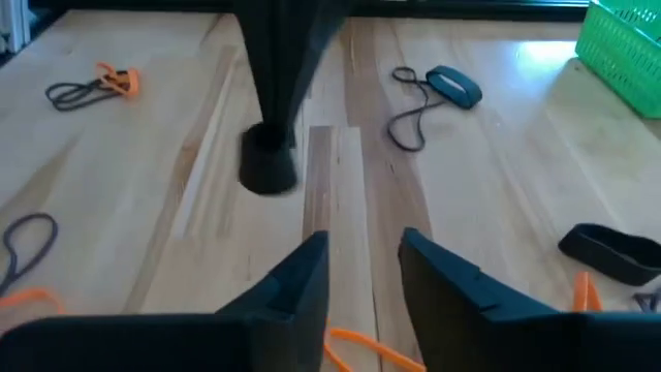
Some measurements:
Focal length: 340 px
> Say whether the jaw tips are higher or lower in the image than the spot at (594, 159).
lower
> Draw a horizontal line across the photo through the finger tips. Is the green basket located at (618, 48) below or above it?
above
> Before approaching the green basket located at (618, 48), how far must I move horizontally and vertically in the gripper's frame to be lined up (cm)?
26.6 cm to the right, 6.7 cm up
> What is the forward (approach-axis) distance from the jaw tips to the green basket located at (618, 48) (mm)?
262 mm
